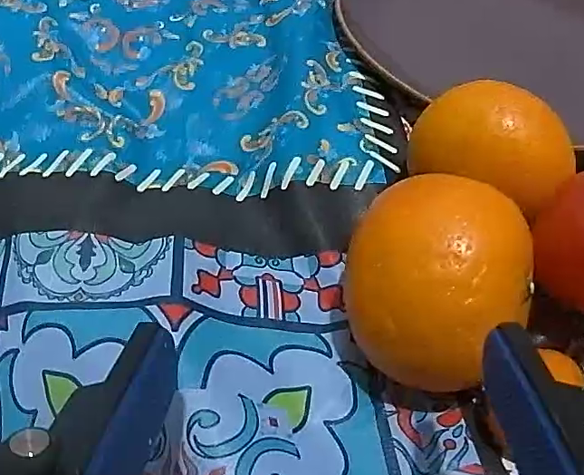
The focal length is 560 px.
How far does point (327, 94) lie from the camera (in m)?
0.236

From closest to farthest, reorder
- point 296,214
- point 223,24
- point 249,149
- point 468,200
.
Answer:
point 468,200 < point 296,214 < point 249,149 < point 223,24

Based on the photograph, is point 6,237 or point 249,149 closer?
point 6,237

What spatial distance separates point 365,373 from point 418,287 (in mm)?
44

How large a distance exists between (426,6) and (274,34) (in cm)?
10.1

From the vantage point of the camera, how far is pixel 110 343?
0.524 ft

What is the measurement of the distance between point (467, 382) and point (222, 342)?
0.075 metres

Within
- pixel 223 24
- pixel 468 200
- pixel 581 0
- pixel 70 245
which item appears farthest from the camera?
pixel 581 0

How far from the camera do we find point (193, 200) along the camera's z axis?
0.208 metres

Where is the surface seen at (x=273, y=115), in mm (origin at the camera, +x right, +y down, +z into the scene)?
(-8, -52, 233)

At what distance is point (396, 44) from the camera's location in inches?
10.66

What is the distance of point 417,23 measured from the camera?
0.288 meters

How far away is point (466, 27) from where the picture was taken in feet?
0.967

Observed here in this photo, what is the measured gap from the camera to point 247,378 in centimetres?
16.4

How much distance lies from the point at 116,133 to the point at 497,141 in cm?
14.8

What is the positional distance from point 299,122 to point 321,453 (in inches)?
5.15

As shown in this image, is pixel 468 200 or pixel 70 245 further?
pixel 70 245

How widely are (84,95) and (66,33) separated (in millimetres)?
40

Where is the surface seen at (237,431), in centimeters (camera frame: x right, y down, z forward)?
(-1.6, 5.4, 14.8)

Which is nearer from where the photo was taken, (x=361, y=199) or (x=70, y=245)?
(x=70, y=245)

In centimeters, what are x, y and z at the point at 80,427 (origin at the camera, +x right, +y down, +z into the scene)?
(-3.4, 3.1, 8.2)

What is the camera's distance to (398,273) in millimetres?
146

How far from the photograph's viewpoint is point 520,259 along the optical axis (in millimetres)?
151
